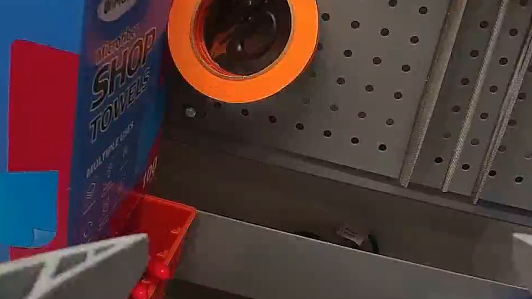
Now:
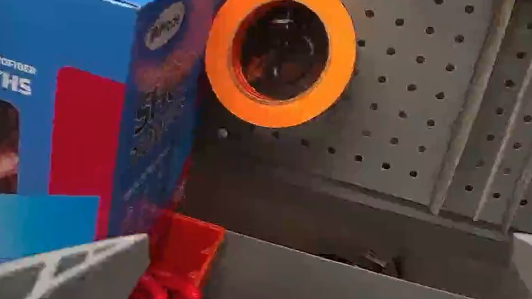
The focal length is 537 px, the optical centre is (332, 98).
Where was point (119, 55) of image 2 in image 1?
[71, 26]
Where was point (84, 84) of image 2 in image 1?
[39, 57]
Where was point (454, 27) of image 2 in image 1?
out of view
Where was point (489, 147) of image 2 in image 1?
[456, 119]
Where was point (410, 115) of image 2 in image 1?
[377, 88]
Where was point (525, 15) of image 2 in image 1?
out of view
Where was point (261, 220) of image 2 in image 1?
[236, 202]
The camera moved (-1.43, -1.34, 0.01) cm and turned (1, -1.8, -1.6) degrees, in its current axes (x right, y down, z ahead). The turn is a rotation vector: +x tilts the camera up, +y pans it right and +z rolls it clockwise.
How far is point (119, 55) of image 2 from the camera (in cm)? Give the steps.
Same point in image 1: (71, 26)
Lens distortion: too large to triangulate
Depth by eye: about 26.5 cm
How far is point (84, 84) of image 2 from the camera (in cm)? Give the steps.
Same point in image 1: (39, 57)
Lens distortion: too large to triangulate
Depth by eye: about 27.3 cm
